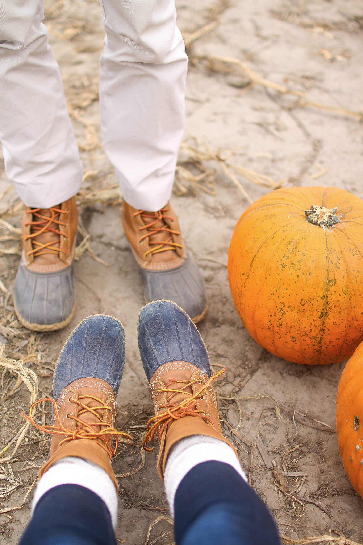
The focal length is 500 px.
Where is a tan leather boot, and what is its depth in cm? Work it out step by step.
Pixel: (176, 377)
Opposite edges: (163, 301), (163, 476)
Size in the image = 476 - 301 = 175 px
Physical size ≈ 25.8 cm
Distance from the camera = focal length * physical size / size in the image = 500 * 25.8 / 175 = 73.7 cm
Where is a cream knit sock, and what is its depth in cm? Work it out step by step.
Pixel: (81, 479)
Opposite edges: (44, 473), (115, 491)
Size in the image = sqrt((115 - 44)^2 + (491 - 473)^2) = 73 px
Physical size ≈ 8.3 cm
Distance from the camera = focal length * physical size / size in the image = 500 * 8.3 / 73 = 56.8 cm
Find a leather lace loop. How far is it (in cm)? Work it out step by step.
Pixel: (81, 424)
Opposite edges: (21, 413), (131, 437)
Size in the image = sqrt((131 - 21)^2 + (437 - 413)^2) = 113 px
Physical size ≈ 14.9 cm
Distance from the camera = focal length * physical size / size in the image = 500 * 14.9 / 113 = 65.9 cm
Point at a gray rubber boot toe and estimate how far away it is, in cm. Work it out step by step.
Pixel: (44, 298)
Opposite edges: (21, 259), (56, 329)
Size in the image = sqrt((56 - 21)^2 + (329 - 259)^2) = 78 px
Physical size ≈ 13.6 cm
Distance from the camera = focal length * physical size / size in the image = 500 * 13.6 / 78 = 87.2 cm
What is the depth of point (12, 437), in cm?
75.5
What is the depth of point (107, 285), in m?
0.987
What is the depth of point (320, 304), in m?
0.720
